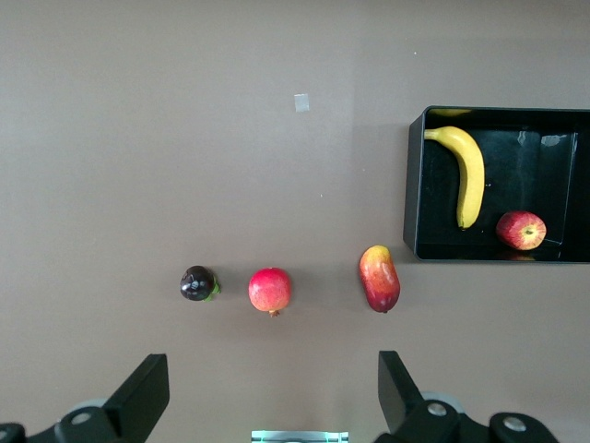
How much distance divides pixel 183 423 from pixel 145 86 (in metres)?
0.655

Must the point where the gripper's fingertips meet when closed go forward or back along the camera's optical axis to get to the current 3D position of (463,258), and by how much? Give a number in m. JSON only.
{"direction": "forward", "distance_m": 0.410}

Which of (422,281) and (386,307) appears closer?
(386,307)

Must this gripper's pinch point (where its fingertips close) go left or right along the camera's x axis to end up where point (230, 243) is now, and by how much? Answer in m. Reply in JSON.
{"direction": "left", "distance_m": 0.116}

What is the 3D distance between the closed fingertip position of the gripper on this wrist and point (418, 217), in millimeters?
458

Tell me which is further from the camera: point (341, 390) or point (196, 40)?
point (341, 390)

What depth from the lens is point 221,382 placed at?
0.707 meters

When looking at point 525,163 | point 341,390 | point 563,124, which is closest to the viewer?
point 563,124

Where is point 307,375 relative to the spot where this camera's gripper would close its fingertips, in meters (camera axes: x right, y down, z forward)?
(0.029, 0.233, 0.539)

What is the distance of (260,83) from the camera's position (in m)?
0.628

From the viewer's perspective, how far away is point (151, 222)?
0.664 m

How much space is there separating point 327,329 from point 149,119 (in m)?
0.509

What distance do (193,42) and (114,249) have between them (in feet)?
1.320

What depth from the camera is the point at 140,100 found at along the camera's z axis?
2.079ft

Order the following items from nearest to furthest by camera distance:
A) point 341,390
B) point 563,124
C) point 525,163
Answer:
point 563,124 < point 525,163 < point 341,390

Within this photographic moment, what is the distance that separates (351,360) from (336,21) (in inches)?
24.57

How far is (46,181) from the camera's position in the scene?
0.655m

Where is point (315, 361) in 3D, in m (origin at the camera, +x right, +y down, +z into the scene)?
(0.035, 0.266, 0.699)

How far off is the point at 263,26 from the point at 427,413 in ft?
2.158

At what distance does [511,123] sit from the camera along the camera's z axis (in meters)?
0.612

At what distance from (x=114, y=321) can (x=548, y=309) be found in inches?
33.15

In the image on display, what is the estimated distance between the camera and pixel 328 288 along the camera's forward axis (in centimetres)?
67.9

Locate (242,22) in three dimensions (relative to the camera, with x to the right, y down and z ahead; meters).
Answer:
(-0.095, -0.351, 0.615)

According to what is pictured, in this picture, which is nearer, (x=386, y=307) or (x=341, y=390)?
(x=386, y=307)

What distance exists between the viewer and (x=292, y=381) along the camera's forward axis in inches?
27.78

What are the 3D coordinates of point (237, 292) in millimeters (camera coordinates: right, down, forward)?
(-115, 127, 681)

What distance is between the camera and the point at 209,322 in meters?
0.690
